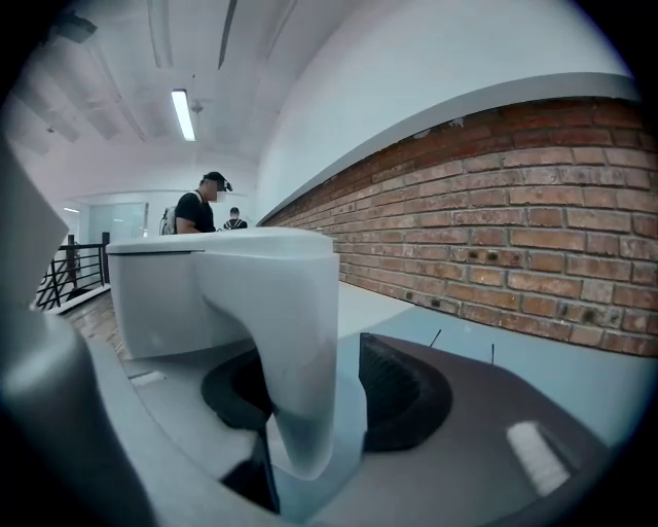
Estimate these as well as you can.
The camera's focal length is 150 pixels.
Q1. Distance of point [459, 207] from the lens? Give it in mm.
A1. 386 mm

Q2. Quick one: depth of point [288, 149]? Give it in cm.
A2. 134.2 cm

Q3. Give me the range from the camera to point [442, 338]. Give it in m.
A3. 0.302 m

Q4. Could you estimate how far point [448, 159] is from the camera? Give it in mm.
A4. 387 mm

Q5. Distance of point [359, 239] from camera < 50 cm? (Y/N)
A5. N

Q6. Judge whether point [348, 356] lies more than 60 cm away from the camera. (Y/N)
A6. N

